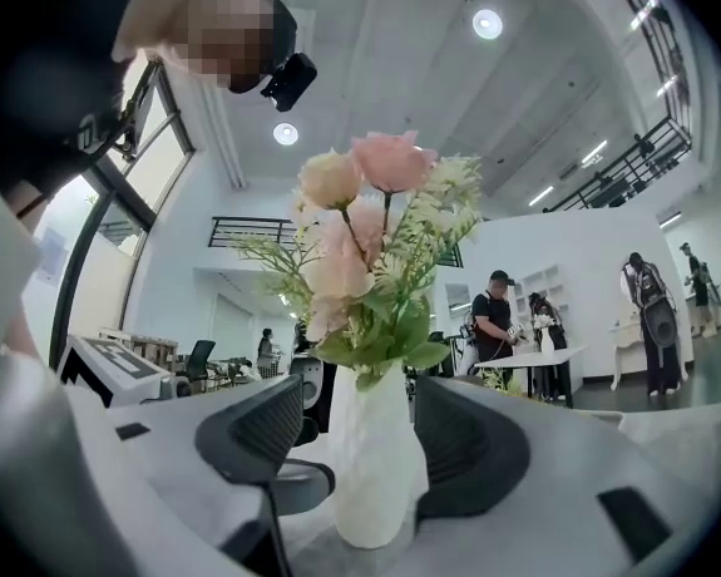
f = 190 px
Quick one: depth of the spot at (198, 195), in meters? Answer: 2.69 m.
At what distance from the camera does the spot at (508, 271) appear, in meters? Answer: 2.77 m.
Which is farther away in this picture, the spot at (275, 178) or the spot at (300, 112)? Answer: The spot at (275, 178).
